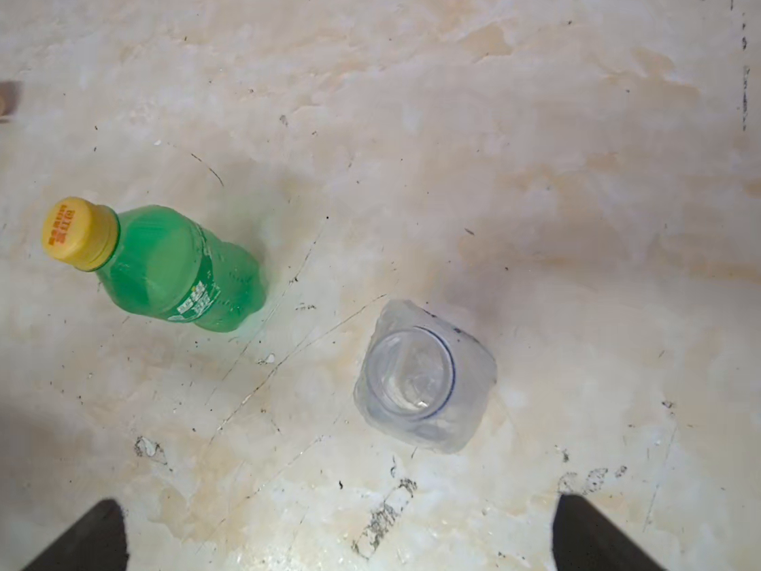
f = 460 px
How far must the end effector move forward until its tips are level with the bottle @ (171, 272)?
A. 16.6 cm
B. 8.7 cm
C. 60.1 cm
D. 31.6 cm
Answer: A
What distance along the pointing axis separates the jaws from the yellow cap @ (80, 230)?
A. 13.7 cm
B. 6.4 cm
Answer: A
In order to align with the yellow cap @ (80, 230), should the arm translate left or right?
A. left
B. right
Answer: A
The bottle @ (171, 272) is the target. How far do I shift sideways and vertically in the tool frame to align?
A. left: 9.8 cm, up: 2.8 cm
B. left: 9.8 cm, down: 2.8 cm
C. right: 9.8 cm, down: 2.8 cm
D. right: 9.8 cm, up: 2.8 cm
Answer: B
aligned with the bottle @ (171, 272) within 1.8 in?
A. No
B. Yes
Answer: A
